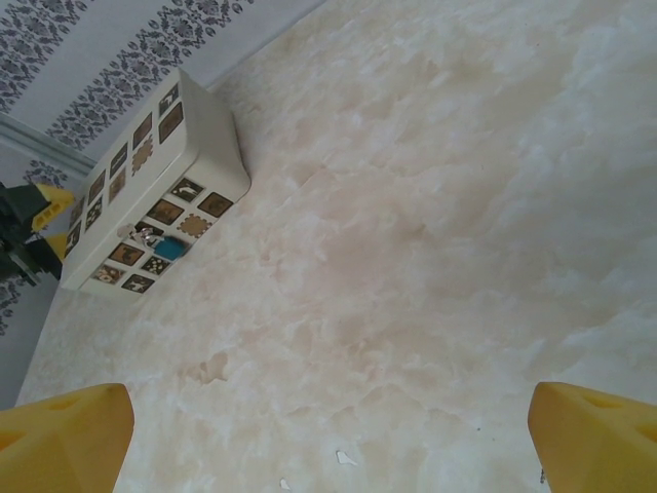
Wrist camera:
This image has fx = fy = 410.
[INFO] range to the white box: 14.8 inches
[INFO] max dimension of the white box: 10.7 inches
